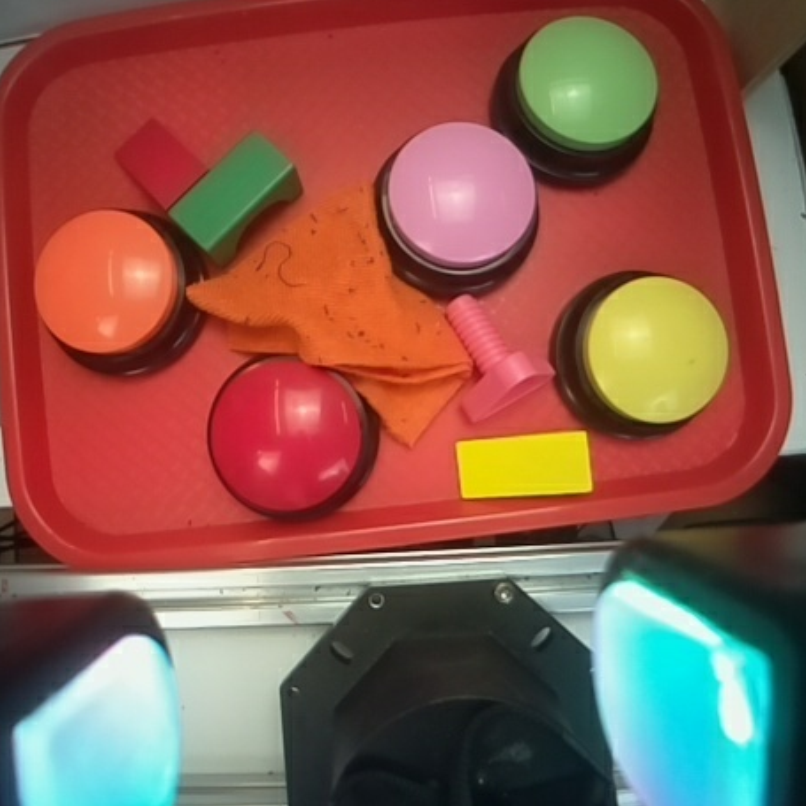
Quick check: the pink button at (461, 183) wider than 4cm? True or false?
True
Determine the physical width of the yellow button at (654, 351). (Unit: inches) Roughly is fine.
Approximately 3in.
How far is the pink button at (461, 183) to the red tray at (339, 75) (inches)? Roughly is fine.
Around 4in, point to point.
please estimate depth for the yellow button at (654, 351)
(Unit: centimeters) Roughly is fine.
Estimated at 27cm.
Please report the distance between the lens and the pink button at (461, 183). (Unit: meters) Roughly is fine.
It's 0.27m away.
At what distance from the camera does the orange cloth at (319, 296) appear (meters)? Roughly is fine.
About 0.28m.
